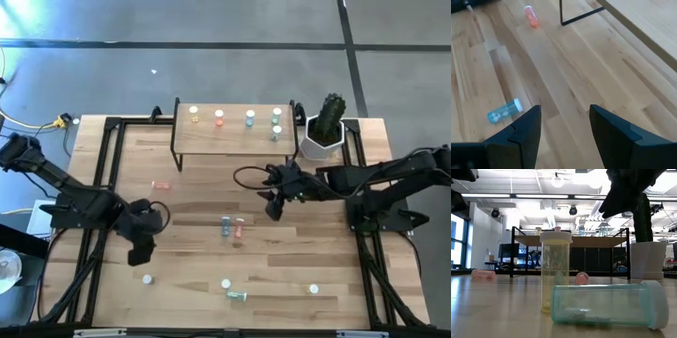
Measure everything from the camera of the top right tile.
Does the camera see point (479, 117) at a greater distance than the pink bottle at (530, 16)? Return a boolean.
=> false
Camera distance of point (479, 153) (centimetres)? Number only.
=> 3.4
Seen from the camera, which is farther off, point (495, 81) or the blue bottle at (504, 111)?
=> point (495, 81)
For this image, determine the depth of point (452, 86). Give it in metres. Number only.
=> 0.323
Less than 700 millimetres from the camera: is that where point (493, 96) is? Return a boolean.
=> true
